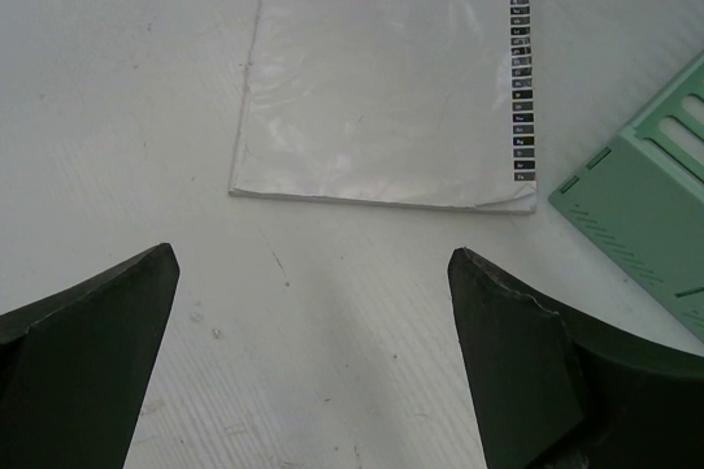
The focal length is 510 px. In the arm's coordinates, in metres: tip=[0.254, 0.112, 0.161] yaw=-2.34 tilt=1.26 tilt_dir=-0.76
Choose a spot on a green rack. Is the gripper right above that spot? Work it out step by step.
Green rack: pixel (660, 199)
Where the gripper would land: (322, 328)
Offset right in the image ≈ 0.156 m
Offset up in the image ≈ 0.048 m
Image right, in the arm's axes = (cos(yaw), sin(yaw)) = (cos(-2.34), sin(-2.34)) = (-0.696, -0.718)
Image up, in the arm's axes = (-sin(yaw), cos(yaw)) = (0.718, -0.696)
Move = offset right * image right + offset up * image up = 0.156 * (-0.696, -0.718) + 0.048 * (0.718, -0.696) = (-0.074, -0.145) m
New position = tip + move = (0.254, 0.112) + (-0.074, -0.145) = (0.180, -0.033) m
Length of the move = sqrt((-0.074)^2 + (-0.145)^2) = 0.163 m
Lined up (within 0.02 m)? 0.163 >= 0.02, so no
